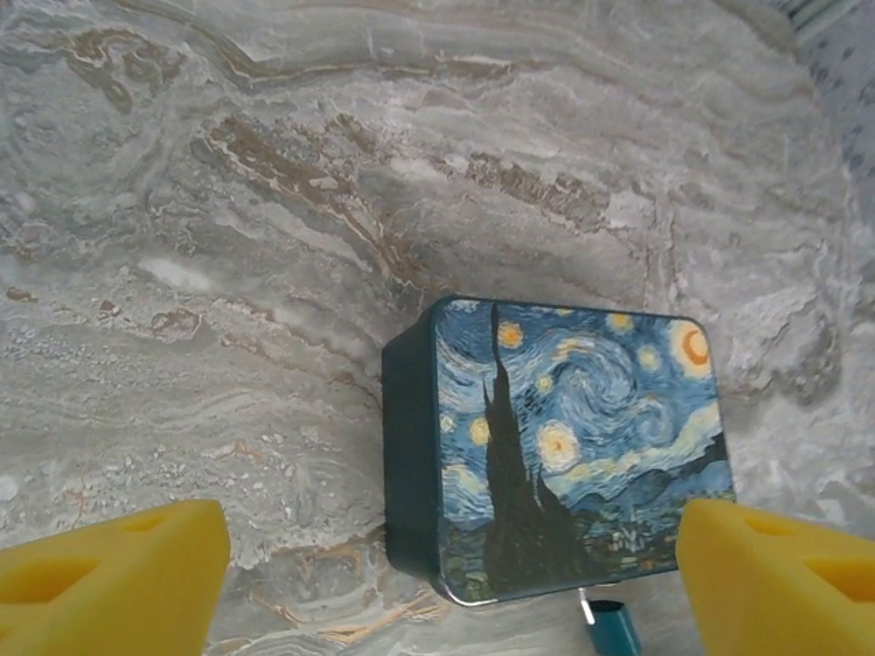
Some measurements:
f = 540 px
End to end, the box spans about 18.2 cm.
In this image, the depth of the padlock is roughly 25.3 cm.
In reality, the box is 12.7 cm wide.
